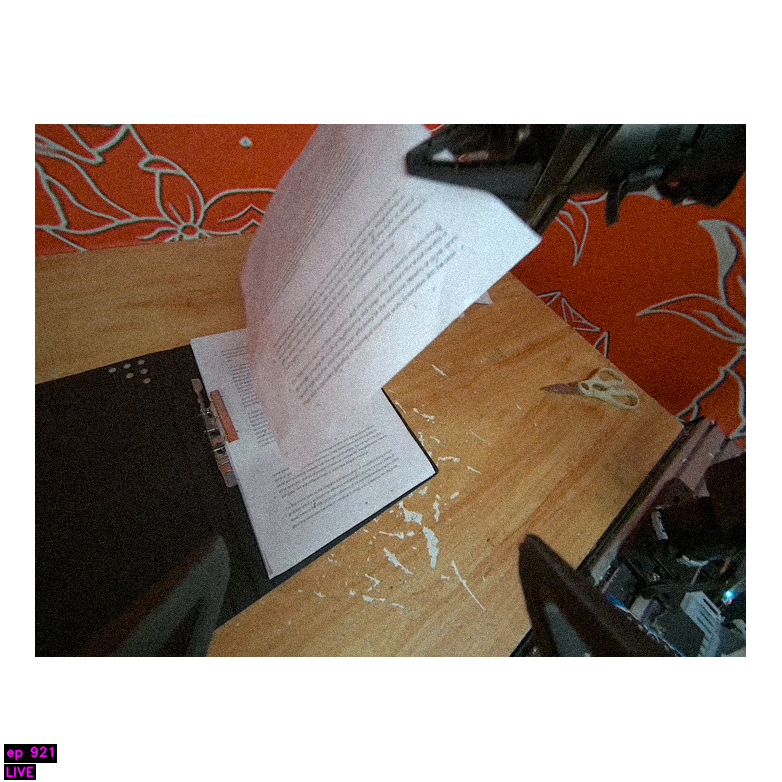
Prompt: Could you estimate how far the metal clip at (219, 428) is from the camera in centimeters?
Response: 33.6

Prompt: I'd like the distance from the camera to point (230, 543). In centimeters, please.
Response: 28.7

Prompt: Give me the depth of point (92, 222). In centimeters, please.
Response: 42.9

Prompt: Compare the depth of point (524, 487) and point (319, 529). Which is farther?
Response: point (524, 487)

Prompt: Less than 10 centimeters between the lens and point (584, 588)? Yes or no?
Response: Yes

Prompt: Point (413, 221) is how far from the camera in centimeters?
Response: 19.4

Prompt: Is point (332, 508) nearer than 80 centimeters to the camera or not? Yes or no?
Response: Yes

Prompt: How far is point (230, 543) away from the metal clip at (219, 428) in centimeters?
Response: 11.7

